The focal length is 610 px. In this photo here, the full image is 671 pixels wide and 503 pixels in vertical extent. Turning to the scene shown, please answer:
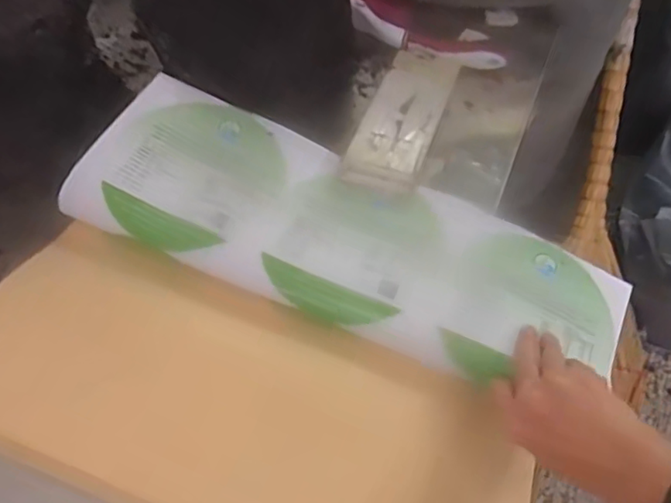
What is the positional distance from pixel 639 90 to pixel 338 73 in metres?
0.81

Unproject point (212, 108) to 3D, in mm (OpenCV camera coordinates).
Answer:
(-116, -135, 585)

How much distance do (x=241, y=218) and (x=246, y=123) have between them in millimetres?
106

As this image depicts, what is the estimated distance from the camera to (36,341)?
1.612 feet

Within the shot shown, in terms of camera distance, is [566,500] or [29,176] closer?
[29,176]

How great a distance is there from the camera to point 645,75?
1.13 meters

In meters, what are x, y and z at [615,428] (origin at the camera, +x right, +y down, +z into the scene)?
(0.175, 0.111, 0.370)

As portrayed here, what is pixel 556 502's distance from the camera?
1.02 meters

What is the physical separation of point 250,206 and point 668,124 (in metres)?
1.01

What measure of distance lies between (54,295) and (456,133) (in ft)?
1.30

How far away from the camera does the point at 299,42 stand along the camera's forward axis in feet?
1.87

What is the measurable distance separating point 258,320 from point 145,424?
0.11 m

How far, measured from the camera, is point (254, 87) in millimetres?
571

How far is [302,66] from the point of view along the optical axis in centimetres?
58.3

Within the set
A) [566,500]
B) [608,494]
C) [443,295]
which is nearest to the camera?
[608,494]

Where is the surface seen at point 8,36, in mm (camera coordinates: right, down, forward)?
(-258, -170, 503)

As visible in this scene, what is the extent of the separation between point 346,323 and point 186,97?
0.27 metres

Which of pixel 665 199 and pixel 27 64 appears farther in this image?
pixel 665 199

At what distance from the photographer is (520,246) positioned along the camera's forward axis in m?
0.53

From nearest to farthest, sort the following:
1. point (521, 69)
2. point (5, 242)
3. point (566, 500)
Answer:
point (5, 242) → point (521, 69) → point (566, 500)

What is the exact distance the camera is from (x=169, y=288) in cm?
49.9

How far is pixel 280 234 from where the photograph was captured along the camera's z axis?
522 millimetres

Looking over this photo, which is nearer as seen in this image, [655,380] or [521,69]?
[521,69]
